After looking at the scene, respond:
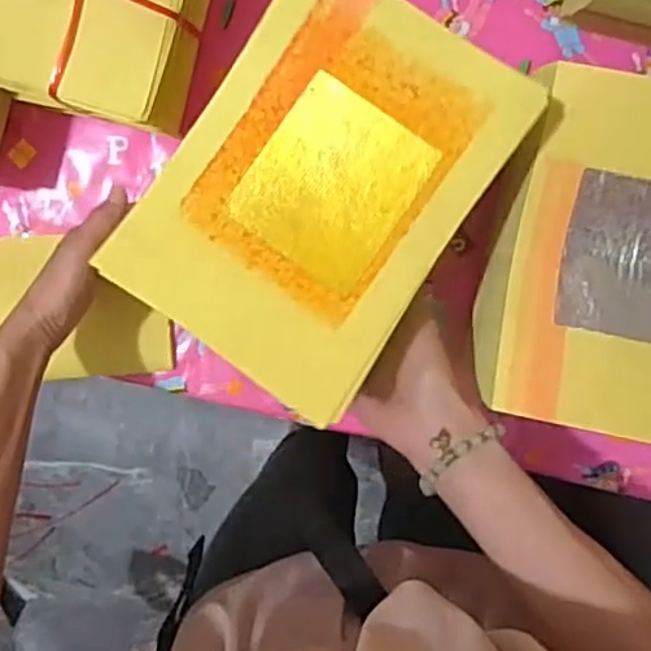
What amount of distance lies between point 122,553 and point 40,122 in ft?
3.299

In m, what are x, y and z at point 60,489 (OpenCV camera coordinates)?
(-0.480, 0.288, 1.387)

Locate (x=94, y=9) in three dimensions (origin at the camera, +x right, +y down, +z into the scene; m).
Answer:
(-0.153, -0.208, 0.461)

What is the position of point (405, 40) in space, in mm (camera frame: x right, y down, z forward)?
(46, -164, 408)

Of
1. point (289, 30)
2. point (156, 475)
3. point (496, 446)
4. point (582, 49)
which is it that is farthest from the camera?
point (156, 475)

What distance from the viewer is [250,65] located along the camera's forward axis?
1.373ft

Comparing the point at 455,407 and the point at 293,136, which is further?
the point at 455,407

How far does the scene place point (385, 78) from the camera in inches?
16.41

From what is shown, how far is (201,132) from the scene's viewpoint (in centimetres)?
42.7

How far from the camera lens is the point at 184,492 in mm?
1398

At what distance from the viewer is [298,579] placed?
0.535m

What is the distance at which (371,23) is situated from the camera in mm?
406

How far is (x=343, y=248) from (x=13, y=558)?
1219 mm

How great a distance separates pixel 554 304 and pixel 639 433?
9.3cm

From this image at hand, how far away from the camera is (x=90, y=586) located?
1.412 metres

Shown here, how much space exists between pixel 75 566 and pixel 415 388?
3.674ft

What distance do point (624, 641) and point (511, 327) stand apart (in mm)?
182

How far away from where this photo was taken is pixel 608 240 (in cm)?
48.9

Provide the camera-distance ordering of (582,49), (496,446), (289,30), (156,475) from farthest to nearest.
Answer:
1. (156,475)
2. (582,49)
3. (496,446)
4. (289,30)

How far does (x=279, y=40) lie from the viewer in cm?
41.3

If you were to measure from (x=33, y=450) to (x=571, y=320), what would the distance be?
114.5cm

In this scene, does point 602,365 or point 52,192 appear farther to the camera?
point 52,192

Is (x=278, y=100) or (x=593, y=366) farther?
(x=593, y=366)
